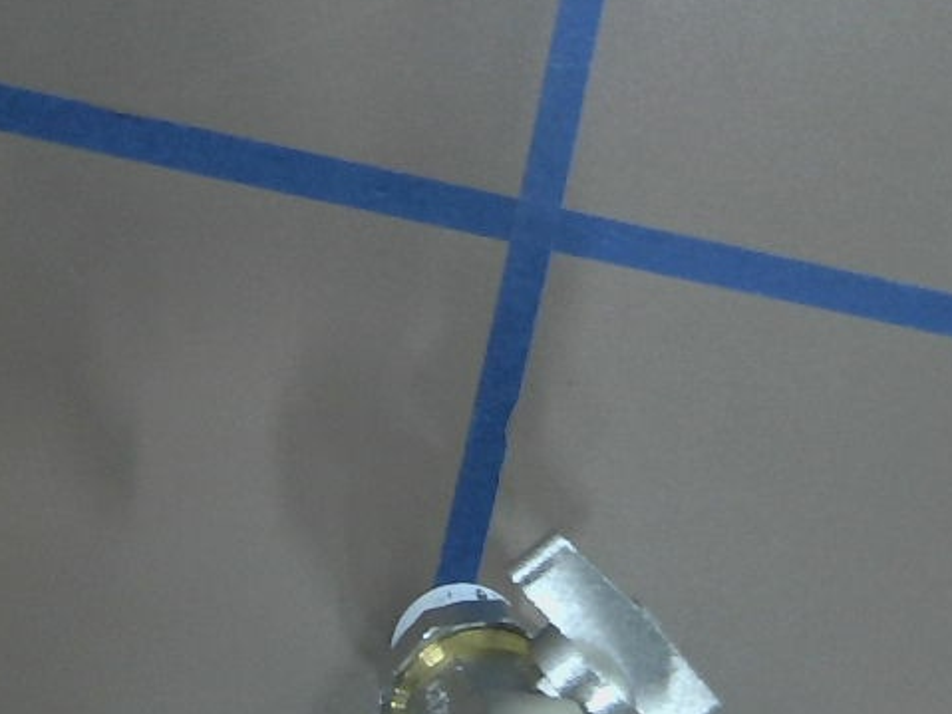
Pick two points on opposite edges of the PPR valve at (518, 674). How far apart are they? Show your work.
Physical span ~ 6.2 cm
Endpoints: (388, 674), (694, 674)
Span in the image = 694 - 388 = 306 px
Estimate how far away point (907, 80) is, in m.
0.213
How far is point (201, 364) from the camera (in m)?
0.209
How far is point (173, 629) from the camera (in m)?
0.215
